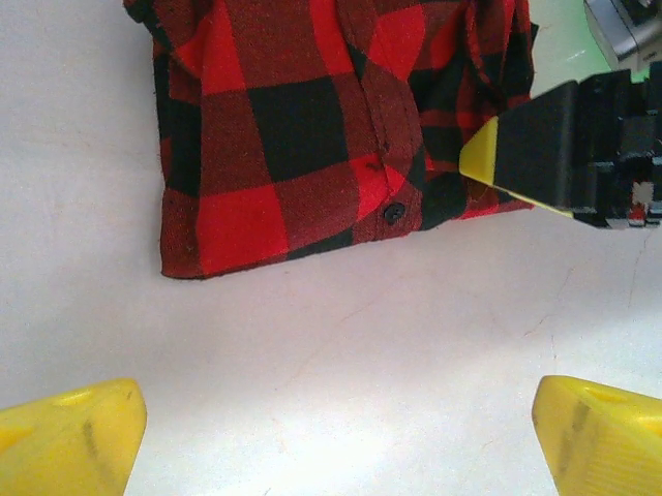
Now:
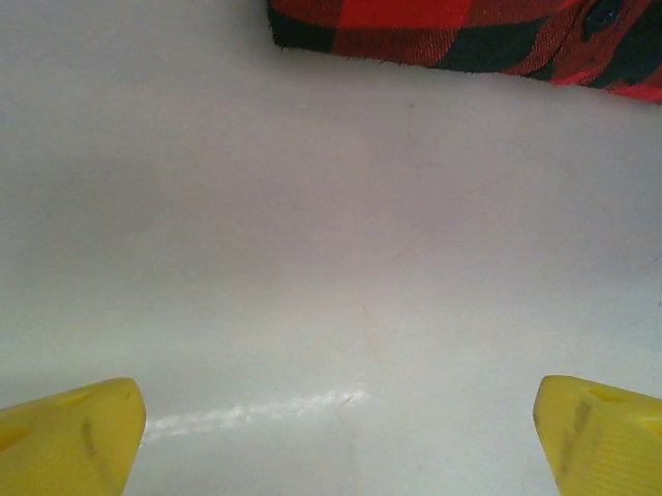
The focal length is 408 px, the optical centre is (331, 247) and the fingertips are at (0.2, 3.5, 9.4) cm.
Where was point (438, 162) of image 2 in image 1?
[317, 303]
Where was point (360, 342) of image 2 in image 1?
[275, 444]
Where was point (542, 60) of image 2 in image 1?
[369, 237]
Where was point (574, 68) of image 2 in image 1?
[398, 233]
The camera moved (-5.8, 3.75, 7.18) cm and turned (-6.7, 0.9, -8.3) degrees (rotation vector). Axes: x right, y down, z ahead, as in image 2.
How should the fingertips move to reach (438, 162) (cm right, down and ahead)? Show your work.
Same point in image 1: (317, 303)
Lens distortion: small
Without the rotation = (317, 303) rotated by (6.7, -0.9, 8.3) degrees = (306, 252)
Shift in x = 306 - 438 = -132 px
Pixels from centre = 306 - 331 = -25 px
Depth = (focal length × move right - pixels from centre × move ahead) / shift = (408 × (-5.8) - (-25) × 7.18) / (-132) = (-2366.4 - (-179.5)) / (-132) = -2186.9 / (-132) = 16.6 cm
Right of the camera = (x - centre x) × depth / focal length = (438 - 331) × 16.6 / 408 = 4.4 cm
Down from the camera = (y - centre y) × depth / focal length = (162 - 247) × 16.6 / 408 = -3.5 cm
From the fingertips = (right, down, depth) - fingertips = (4.4, -3.5, 16.6) - (0.2, 3.5, 9.4) = (4.2, -7.0, 7.2) cm
Between the fingers? no
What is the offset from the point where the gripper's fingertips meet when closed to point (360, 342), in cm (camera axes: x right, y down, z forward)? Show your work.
Same point in image 1: (275, 444)
Lens distortion: small
Without the rotation = (275, 444) rotated by (6.7, -0.9, 8.3) degrees = (248, 379)
Shift in x = 248 - 360 = -112 px
Pixels from centre = 248 - 331 = -83 px
Depth = (focal length × move right - pixels from centre × move ahead) / shift = (408 × (-5.8) - (-83) × 7.18) / (-112) = (-2366.4 - (-595.94)) / (-112) = -1770.46 / (-112) = 15.8 cm
Right of the camera = (x - centre x) × depth / focal length = (360 - 331) × 15.8 / 408 = 1.1 cm
Down from the camera = (y - centre y) × depth / focal length = (342 - 247) × 15.8 / 408 = 3.7 cm
From the fingertips = (right, down, depth) - fingertips = (1.1, 3.7, 15.8) - (0.2, 3.5, 9.4) = (0.9, 0.2, 6.4) cm
Between the fingers? no
